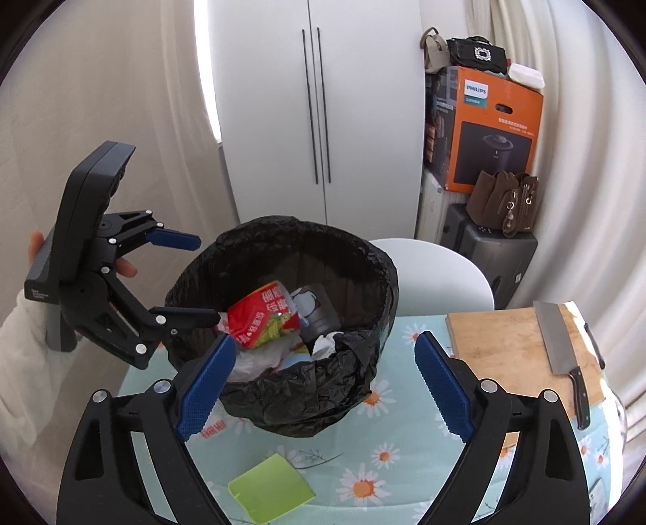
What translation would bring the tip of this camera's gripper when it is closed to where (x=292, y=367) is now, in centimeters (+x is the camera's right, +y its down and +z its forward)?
(-2.2, 3.4, 3.7)

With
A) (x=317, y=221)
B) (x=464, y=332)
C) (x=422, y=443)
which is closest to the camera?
(x=422, y=443)

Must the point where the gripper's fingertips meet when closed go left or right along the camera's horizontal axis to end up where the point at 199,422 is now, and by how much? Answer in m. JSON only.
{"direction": "left", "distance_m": 0.045}

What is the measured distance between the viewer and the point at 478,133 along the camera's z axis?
0.699 meters

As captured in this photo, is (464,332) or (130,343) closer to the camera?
(130,343)

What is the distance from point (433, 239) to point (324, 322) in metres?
0.993

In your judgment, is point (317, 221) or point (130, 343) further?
point (317, 221)

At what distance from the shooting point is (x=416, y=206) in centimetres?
122.8

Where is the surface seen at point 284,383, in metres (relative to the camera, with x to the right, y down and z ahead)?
(-0.025, 0.076, 0.152)

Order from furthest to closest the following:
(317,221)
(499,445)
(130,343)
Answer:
(317,221)
(130,343)
(499,445)

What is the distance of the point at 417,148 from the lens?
1030 mm

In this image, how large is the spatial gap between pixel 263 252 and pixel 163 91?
801 mm

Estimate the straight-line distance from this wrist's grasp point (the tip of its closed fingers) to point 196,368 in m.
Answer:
0.069

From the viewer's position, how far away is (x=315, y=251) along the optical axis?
0.349 m

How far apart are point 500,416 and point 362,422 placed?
28.5 cm

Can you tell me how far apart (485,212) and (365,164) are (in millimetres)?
606

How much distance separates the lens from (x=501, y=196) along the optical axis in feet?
2.242

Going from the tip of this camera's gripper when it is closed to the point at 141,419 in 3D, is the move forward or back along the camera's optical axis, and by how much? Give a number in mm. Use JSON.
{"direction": "back", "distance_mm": 79}

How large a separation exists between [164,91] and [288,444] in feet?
3.457

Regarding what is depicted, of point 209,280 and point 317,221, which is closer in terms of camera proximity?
point 209,280

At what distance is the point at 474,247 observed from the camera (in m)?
0.782

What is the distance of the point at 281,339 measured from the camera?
29.4 centimetres

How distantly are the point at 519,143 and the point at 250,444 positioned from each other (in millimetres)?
1237

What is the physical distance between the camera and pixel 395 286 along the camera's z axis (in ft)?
0.758

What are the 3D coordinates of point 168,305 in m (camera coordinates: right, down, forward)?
(-0.164, 0.040, 0.227)

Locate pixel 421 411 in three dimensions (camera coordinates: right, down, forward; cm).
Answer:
(14.0, 20.1, 28.6)

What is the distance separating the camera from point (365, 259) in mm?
280
